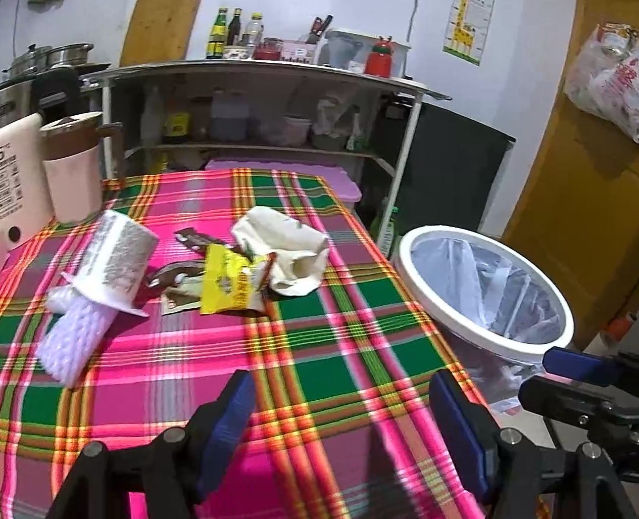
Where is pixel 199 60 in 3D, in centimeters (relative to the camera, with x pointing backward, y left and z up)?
(-68.2, 34.6, 57.2)

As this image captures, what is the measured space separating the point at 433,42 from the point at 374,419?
1578 millimetres

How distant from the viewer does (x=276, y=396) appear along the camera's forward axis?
174 mm

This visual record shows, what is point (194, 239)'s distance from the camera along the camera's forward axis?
0.29 m

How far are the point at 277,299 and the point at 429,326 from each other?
0.13 m

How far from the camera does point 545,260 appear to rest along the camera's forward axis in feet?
4.02

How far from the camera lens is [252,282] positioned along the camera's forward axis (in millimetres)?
214

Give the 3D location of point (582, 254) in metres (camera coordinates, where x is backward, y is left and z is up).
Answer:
(-0.999, -1.177, 0.066)

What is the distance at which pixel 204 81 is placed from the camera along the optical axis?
3.265ft

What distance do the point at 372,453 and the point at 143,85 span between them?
52.56 inches

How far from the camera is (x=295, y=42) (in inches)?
39.54

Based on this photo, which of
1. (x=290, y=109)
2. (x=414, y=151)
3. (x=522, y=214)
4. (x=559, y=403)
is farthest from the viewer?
(x=522, y=214)

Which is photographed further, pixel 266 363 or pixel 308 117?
pixel 308 117

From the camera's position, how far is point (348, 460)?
0.469 ft

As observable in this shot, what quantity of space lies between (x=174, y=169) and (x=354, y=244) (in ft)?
3.61

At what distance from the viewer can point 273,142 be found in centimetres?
115.0

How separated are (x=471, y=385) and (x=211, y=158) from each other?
123.9 centimetres

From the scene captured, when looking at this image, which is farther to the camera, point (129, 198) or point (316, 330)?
point (129, 198)

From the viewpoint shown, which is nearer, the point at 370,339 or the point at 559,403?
the point at 559,403

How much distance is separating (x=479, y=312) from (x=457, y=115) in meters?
1.12

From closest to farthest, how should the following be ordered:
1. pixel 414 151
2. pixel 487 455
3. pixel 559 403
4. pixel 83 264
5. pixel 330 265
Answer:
pixel 487 455, pixel 559 403, pixel 83 264, pixel 330 265, pixel 414 151

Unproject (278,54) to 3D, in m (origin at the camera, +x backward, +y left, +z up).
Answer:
(-0.902, 0.157, 0.734)

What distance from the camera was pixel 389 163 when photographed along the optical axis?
3.735ft
